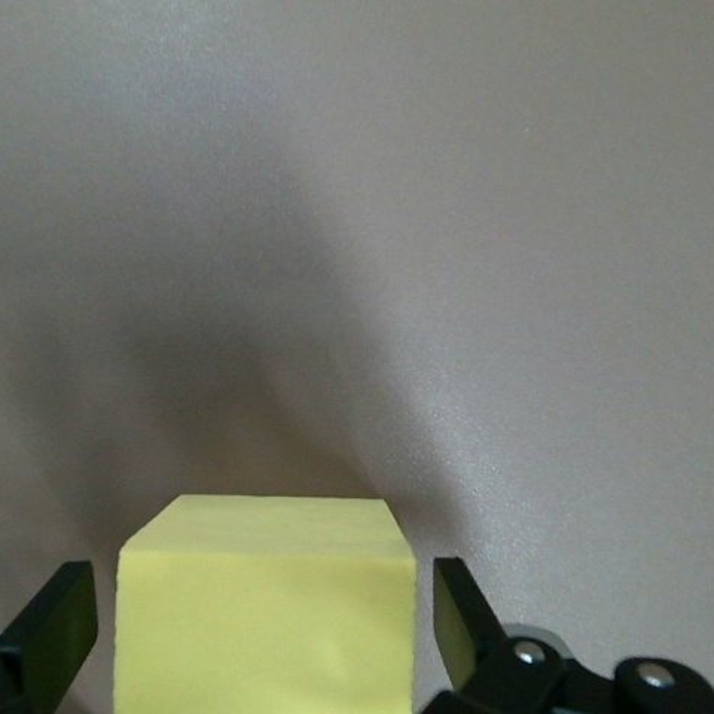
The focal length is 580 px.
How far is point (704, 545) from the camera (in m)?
0.174
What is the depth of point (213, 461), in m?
0.177
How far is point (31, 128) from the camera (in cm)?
18.1
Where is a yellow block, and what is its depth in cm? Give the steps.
Pixel: (265, 603)
Endpoints: (118, 604), (414, 604)
Size in pixels = 414 - 118 = 296 px
True size ~ 5.9 cm
Distance from the camera = focal length * true size / size in pixels = 580 * 5.9 / 296 = 11.6 cm
